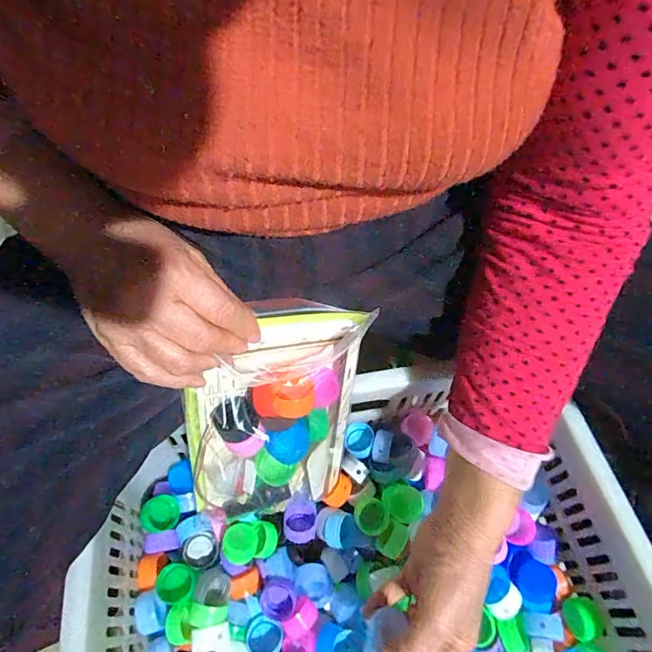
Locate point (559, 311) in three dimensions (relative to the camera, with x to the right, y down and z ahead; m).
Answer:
(0.152, -0.010, 0.294)

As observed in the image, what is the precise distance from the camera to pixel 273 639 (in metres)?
0.410

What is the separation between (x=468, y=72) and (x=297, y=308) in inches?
7.24

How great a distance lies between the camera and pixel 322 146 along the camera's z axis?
0.210m

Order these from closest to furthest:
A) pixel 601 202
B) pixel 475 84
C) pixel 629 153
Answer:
pixel 475 84, pixel 629 153, pixel 601 202

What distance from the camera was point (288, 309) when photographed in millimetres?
324

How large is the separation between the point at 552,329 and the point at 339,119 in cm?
19.6

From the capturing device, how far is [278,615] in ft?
1.350

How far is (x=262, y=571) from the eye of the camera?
0.424m

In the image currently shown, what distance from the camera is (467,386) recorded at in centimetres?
33.1

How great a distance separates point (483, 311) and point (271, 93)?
0.696 ft

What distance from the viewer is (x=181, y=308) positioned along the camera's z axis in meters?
0.269

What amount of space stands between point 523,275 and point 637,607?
0.896 feet

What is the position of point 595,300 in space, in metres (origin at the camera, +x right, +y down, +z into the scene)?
(0.171, -0.016, 0.287)

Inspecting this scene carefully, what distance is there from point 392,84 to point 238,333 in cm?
17.8

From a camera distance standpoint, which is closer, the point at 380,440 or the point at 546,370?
the point at 546,370

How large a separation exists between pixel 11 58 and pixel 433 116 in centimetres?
22.4

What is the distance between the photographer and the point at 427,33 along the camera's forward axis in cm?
17.5

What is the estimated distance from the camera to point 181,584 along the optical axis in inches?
15.93

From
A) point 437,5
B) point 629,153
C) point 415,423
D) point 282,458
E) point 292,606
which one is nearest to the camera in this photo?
point 437,5

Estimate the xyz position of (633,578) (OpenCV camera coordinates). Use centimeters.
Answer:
(23.4, 19.2, 34.5)

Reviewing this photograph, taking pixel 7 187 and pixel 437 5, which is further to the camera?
pixel 7 187

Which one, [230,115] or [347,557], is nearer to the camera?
[230,115]
